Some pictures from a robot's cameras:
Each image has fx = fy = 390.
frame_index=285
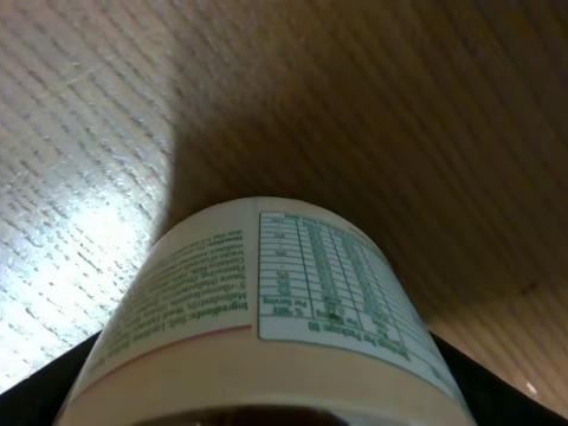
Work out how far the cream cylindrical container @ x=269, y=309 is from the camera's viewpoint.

6.0 centimetres

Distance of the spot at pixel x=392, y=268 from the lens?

10.0 centimetres

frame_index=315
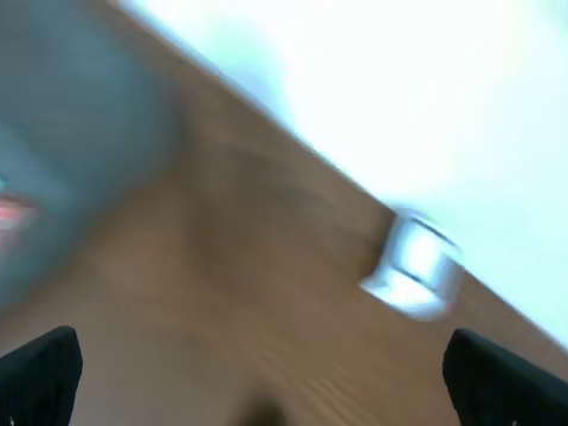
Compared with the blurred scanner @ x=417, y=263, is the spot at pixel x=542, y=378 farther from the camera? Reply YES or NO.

NO

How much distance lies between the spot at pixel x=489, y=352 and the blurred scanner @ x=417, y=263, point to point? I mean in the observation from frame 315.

52.3 centimetres

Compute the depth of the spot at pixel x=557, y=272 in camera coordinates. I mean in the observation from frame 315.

63.1 centimetres

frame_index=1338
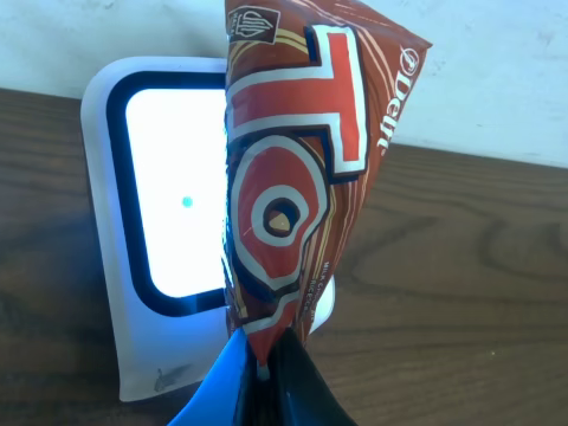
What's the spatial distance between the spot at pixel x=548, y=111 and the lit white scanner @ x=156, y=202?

31.5 centimetres

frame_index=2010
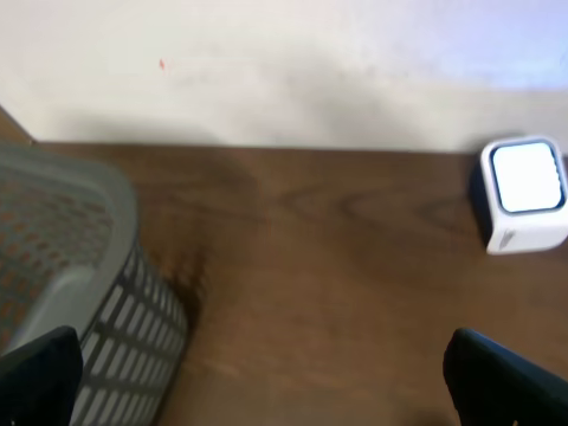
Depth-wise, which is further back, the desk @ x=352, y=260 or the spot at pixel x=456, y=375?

the desk @ x=352, y=260

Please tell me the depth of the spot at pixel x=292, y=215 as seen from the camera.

56.8 centimetres

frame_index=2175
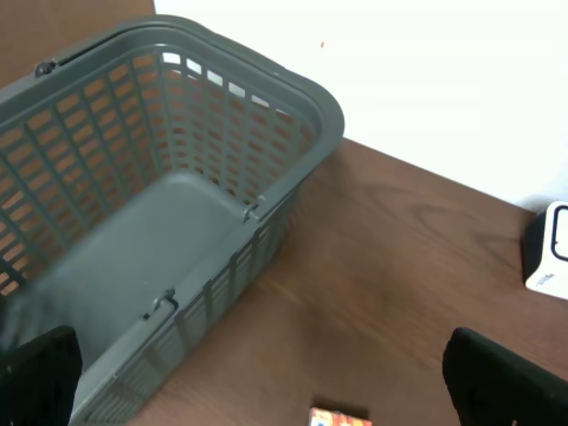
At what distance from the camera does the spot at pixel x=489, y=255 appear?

63.8 centimetres

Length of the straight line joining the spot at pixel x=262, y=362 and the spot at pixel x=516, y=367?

47.2 centimetres

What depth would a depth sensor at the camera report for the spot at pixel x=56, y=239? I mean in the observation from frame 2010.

46.1 centimetres

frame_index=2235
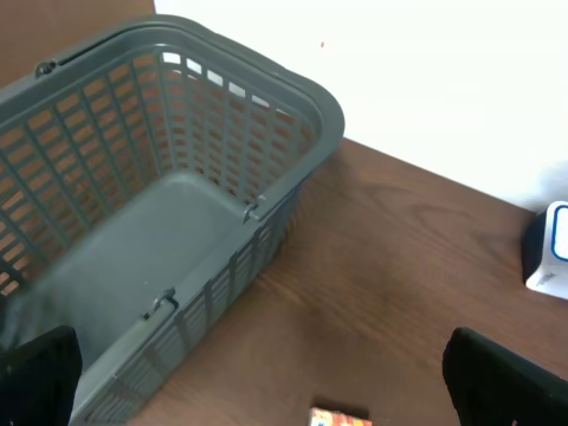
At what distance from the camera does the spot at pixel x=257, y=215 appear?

30.4 centimetres

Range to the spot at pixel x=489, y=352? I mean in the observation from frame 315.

8.1 centimetres

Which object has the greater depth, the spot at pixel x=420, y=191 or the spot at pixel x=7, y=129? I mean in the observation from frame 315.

the spot at pixel x=420, y=191

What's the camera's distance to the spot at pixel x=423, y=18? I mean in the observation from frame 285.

7.7 centimetres

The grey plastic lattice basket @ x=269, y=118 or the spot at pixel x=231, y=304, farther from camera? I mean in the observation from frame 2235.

the spot at pixel x=231, y=304

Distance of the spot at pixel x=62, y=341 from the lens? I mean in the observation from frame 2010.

9.1 centimetres

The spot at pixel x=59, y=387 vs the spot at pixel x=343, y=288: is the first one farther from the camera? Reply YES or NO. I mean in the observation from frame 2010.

NO

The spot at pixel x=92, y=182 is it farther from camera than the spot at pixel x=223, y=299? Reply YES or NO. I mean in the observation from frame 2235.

YES

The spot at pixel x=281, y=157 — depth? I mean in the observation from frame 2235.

47.2 centimetres

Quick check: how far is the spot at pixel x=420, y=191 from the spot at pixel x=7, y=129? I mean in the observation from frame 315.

58.1 centimetres

